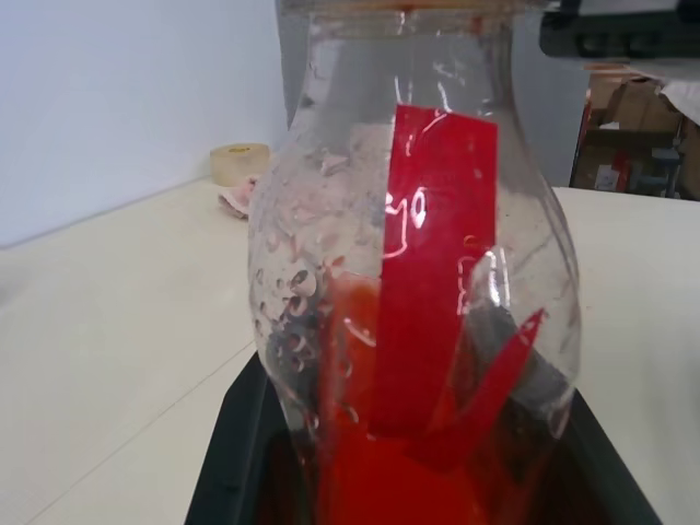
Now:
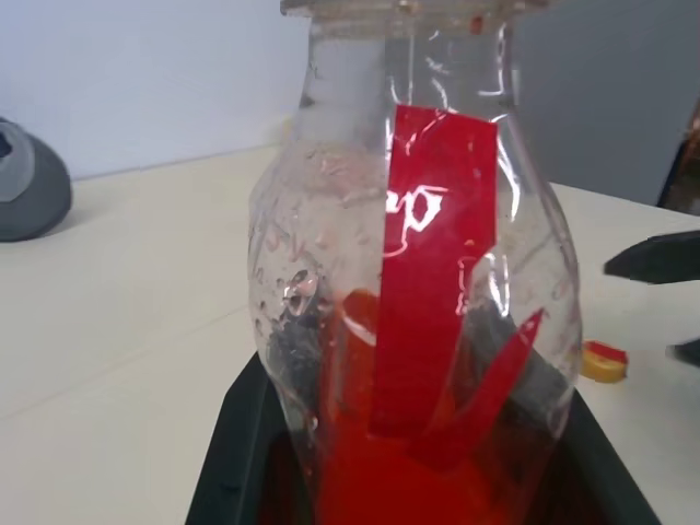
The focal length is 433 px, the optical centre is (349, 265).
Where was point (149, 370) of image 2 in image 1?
[99, 460]
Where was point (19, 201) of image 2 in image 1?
out of view
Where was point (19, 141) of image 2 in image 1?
out of view
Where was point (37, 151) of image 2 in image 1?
out of view
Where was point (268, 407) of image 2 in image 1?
on the gripper
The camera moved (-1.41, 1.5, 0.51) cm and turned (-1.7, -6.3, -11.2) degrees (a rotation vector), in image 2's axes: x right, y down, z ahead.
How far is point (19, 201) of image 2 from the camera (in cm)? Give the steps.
In image 1: out of view, so can't triangulate
Depth by eye ≈ 37.6 cm
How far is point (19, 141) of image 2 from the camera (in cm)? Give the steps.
In image 1: out of view, so can't triangulate
Depth by eye ≈ 39.6 cm
